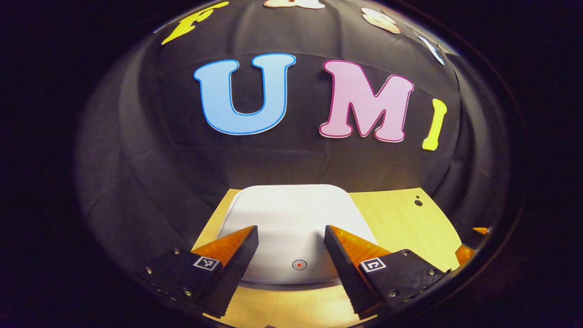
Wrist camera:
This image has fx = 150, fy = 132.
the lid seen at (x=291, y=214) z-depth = 21.7 centimetres
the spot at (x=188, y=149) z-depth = 48.9 centimetres
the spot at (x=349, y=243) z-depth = 10.3 centimetres
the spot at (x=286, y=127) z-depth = 45.7 centimetres
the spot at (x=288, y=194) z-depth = 25.9 centimetres
